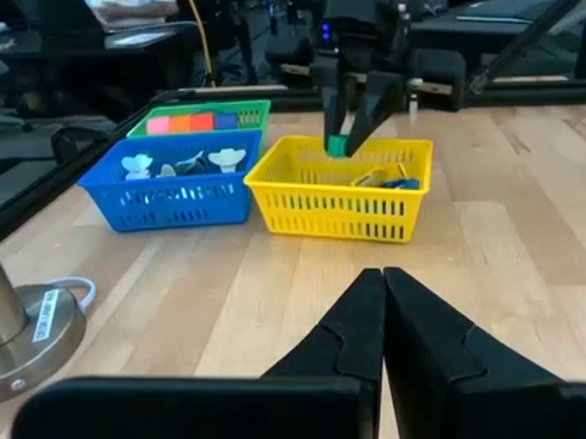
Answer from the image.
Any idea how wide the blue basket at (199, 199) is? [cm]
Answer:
approximately 13.7 cm
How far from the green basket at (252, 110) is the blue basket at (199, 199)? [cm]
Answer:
approximately 21.4 cm
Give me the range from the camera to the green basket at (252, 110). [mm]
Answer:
approximately 586 mm
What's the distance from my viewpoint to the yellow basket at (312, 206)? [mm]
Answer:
approximately 376 mm
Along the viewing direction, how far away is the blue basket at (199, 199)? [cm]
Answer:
approximately 40.7 cm
